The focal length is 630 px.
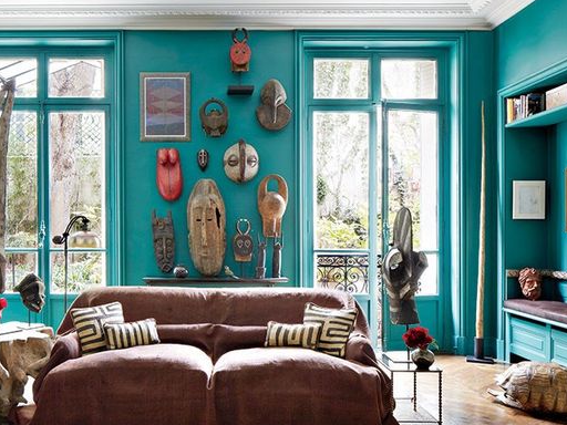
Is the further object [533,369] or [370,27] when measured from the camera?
[370,27]

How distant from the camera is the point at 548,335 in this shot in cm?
509

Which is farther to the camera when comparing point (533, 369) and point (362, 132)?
point (362, 132)

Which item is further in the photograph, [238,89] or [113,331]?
[238,89]

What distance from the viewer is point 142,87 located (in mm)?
6078

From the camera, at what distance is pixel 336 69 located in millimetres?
6381

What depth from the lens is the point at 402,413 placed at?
424 centimetres

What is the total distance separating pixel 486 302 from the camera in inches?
239

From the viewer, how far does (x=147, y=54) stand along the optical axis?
6111 mm

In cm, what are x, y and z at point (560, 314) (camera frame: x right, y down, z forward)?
(208, 77, 478)

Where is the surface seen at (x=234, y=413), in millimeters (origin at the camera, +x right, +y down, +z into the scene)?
(-286, 1164, 3685)

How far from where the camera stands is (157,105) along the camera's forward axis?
6079 mm

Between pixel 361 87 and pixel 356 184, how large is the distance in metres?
0.98

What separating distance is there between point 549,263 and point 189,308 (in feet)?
11.1

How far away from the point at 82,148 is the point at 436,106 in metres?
3.59

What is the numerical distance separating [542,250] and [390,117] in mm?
1917

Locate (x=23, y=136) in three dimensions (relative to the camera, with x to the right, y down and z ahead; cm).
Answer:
(-260, -76, 630)

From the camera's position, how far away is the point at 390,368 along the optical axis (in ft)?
12.5

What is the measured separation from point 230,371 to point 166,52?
3.56 m

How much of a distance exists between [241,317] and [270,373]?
765 millimetres

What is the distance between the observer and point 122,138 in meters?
6.07
